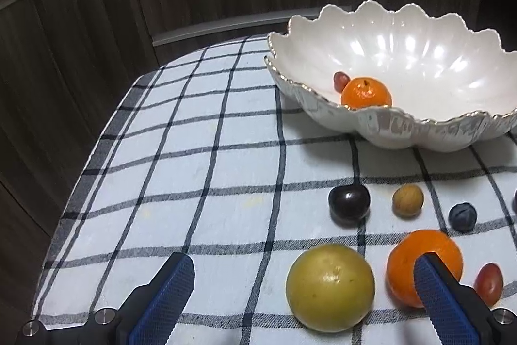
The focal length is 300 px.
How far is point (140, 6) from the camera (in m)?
0.650
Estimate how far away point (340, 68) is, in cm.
35.2
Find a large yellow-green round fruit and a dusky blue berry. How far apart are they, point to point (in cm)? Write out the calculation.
Large yellow-green round fruit: pixel (331, 287), depth ≈ 13.3 cm
Dusky blue berry: pixel (461, 217), depth ≈ 18.7 cm
Offset across the image ≈ 10.1 cm
Depth offset = 18.7 - 13.3 = 5.4 cm
Straight-line distance = √(offset across the image² + depth offset²) = √(10.1² + 5.4²) = 11.5 cm
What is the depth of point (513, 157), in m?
0.233
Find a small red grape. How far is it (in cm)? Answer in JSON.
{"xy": [488, 283], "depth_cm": 14.6}
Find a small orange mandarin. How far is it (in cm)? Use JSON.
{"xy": [366, 93], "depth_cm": 25.0}
